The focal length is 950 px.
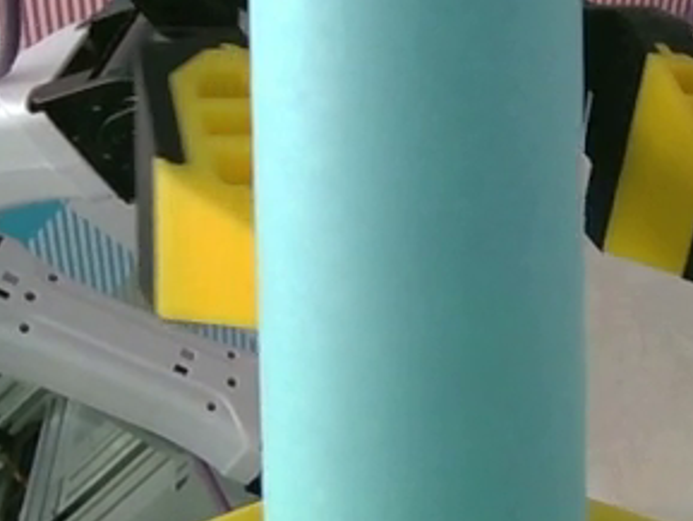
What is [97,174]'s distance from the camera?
0.368 meters

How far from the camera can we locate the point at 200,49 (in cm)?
20.3

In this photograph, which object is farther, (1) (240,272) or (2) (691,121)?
(2) (691,121)

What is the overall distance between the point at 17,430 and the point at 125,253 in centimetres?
66.6

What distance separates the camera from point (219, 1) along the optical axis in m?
0.301

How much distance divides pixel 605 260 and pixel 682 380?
134 mm

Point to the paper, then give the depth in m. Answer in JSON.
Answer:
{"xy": [418, 205], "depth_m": 0.053}

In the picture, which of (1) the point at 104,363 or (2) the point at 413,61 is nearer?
(2) the point at 413,61

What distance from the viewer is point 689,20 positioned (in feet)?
2.651

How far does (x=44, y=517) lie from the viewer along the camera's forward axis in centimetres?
114.8

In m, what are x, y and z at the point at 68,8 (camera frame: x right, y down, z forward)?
(-0.209, -0.190, 0.710)

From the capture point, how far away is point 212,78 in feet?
0.653

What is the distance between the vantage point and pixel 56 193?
39.2 cm

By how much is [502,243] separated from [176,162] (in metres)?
0.134

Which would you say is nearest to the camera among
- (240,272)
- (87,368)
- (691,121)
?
(240,272)

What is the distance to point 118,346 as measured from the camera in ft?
1.765

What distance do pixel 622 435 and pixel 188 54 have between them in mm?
442

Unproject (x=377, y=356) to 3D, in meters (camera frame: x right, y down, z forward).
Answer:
(0.002, 0.005, 0.054)
